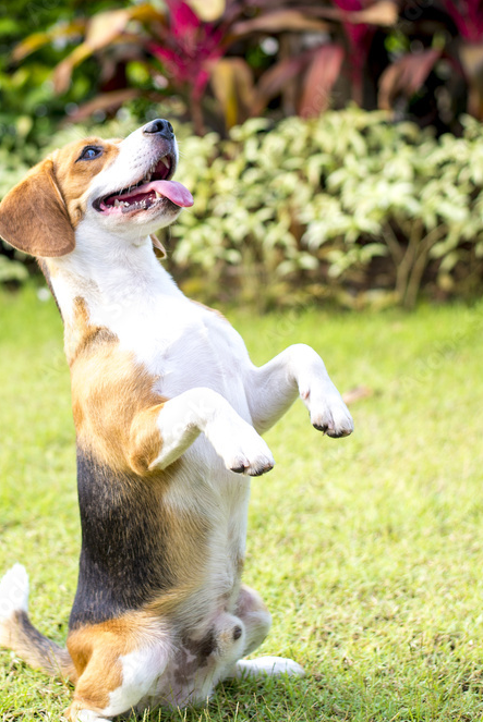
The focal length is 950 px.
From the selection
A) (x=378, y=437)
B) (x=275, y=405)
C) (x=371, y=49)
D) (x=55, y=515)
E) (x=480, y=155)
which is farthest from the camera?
(x=371, y=49)

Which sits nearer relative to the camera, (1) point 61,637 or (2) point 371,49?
(1) point 61,637

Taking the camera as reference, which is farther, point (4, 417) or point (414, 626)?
point (4, 417)

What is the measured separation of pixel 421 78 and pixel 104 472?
4454 mm

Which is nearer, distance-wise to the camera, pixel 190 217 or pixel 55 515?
pixel 55 515

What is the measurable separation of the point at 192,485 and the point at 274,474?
180 centimetres

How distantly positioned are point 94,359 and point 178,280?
4.32m

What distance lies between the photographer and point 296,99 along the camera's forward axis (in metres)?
6.19

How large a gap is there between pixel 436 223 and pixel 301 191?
3.07ft

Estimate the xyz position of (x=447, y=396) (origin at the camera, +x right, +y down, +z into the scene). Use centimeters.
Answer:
(103, 18, 482)

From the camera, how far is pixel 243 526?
2.46 metres

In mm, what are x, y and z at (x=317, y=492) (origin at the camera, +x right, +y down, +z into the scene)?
(311, 538, 3912)

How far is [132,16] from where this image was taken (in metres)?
6.12

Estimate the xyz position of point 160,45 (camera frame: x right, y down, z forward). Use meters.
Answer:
(-0.57, -2.24, 6.62)

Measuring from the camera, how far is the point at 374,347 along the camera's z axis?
550 cm

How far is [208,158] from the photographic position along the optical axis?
6.36 metres

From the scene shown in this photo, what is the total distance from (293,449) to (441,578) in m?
1.28

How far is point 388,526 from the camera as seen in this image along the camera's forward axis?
11.8 ft

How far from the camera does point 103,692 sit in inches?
90.5

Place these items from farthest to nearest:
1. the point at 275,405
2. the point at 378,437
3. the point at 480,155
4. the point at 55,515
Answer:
the point at 480,155 > the point at 378,437 > the point at 55,515 > the point at 275,405

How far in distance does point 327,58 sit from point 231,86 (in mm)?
644

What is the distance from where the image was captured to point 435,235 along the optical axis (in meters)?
6.25

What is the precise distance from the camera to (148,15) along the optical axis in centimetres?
618
